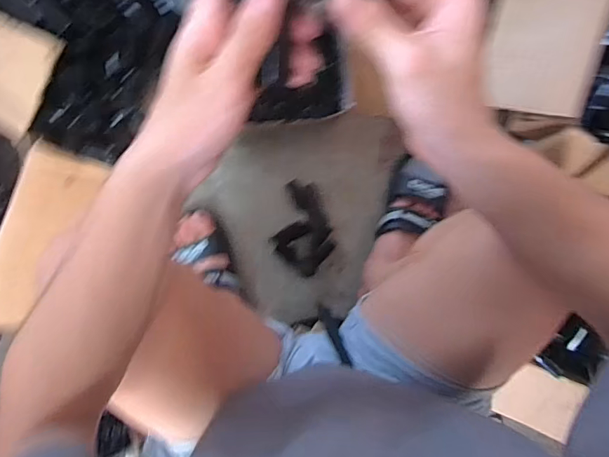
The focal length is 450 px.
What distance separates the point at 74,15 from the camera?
0.642 m

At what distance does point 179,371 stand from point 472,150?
1.135 feet

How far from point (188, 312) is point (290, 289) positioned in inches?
15.65

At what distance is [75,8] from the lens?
0.641m

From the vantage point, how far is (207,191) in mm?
766

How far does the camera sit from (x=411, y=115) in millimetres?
274

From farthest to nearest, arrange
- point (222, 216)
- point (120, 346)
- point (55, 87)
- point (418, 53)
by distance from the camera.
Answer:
point (222, 216) > point (55, 87) > point (120, 346) > point (418, 53)

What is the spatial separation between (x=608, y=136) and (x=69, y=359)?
25.14 inches

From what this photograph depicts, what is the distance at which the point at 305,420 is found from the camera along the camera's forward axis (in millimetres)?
361

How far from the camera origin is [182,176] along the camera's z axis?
0.941ft

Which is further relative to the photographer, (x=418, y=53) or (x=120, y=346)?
(x=120, y=346)

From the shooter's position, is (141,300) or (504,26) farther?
(504,26)

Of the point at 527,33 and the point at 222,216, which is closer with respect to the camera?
the point at 527,33

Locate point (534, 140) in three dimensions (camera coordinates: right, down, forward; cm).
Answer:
(33.3, -12.8, 64.6)

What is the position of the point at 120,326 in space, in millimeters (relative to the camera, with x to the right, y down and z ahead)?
(-130, 70, 315)

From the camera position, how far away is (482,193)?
31.1cm

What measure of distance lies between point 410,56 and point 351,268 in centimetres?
58.1

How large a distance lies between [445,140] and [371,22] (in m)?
0.083

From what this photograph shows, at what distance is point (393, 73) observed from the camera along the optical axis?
0.266 metres

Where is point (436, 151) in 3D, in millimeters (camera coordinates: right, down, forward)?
(83, -49, 283)

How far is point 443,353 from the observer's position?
0.468 meters

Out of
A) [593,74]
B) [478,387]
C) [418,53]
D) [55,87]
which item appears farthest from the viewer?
[55,87]

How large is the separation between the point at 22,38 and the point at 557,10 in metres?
0.732
